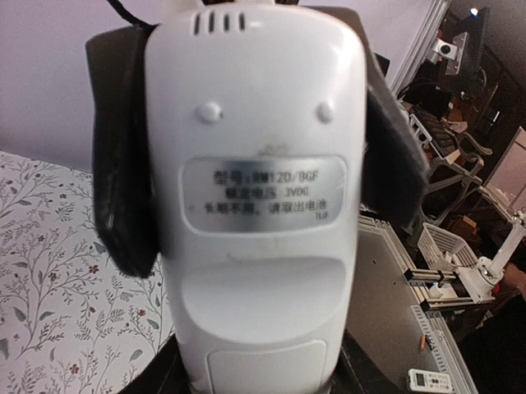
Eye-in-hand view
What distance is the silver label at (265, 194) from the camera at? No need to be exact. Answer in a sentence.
The camera depth at the silver label at (265, 194) is 2 in.
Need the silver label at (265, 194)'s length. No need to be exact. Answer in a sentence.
The longest measurement of the silver label at (265, 194) is around 1 in.
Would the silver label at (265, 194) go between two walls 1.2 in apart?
Yes
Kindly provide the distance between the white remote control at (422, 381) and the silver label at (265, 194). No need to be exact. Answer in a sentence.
The Euclidean distance from the white remote control at (422, 381) to the silver label at (265, 194) measures 24 in.
